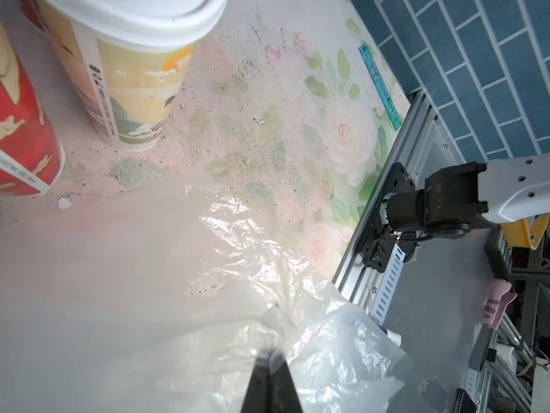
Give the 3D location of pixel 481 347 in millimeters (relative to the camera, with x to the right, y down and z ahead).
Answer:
(536, 342, 592)

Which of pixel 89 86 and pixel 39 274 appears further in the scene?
pixel 39 274

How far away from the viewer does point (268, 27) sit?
1.120 feet

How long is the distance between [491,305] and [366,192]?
1.757 feet

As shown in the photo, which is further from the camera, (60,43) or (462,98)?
(462,98)

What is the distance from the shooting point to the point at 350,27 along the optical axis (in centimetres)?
44.8

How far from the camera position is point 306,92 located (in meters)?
0.366

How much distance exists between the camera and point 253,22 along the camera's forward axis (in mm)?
329

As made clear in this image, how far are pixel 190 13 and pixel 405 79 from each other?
1.953 feet

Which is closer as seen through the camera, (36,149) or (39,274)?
(36,149)

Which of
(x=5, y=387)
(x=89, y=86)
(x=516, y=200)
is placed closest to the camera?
(x=89, y=86)

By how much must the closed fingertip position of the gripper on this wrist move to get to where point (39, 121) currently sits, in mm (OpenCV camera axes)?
(-128, -100, 36)

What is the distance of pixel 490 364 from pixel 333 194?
2.089 feet

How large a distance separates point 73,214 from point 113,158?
5.8cm

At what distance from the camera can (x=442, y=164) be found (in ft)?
1.902

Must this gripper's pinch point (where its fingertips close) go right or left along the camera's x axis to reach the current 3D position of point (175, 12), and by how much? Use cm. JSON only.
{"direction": "left", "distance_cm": 3.4}

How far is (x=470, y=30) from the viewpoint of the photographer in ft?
1.468

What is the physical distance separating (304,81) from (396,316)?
16.35 inches

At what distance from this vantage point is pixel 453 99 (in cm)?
54.3

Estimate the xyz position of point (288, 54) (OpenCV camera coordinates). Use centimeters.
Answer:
(2.0, -20.8, 35.6)

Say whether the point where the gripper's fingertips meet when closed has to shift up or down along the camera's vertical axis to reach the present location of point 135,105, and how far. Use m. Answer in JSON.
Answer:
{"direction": "up", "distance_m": 0.113}

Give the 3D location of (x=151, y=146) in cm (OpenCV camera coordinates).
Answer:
(-12.6, -5.6, 23.5)

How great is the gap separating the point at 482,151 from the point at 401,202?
1.283ft

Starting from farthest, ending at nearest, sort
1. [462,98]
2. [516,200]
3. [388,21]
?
[462,98], [388,21], [516,200]

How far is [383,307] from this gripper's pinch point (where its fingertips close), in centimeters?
38.7

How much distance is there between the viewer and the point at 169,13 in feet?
0.285

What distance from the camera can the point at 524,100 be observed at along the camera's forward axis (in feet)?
1.621
